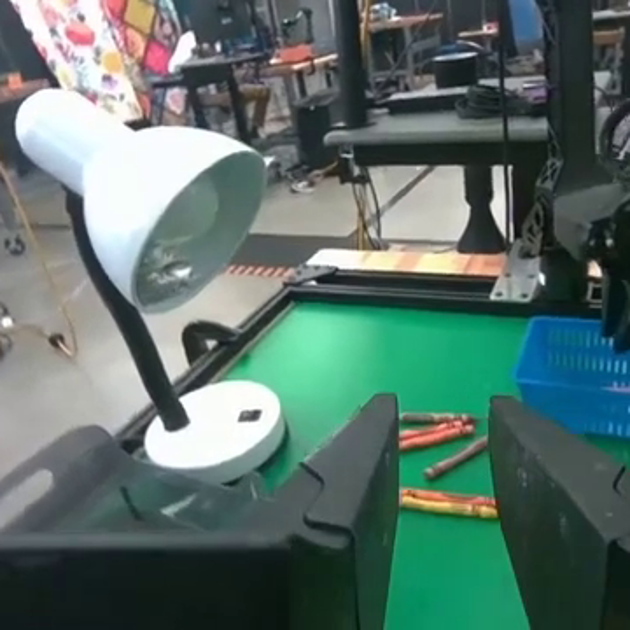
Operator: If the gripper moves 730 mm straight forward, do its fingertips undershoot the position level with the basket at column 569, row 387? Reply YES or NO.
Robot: NO.
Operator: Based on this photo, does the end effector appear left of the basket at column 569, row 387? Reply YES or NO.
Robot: YES.
